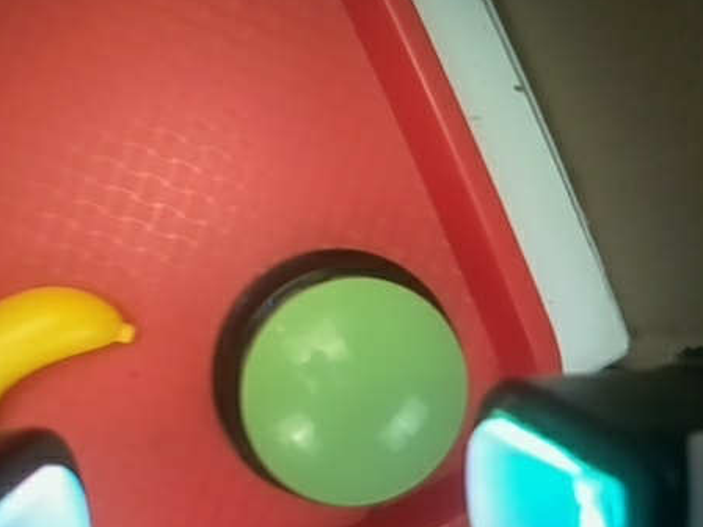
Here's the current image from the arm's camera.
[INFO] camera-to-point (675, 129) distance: 17.0cm
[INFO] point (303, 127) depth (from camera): 18.4cm
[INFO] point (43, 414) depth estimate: 15.8cm
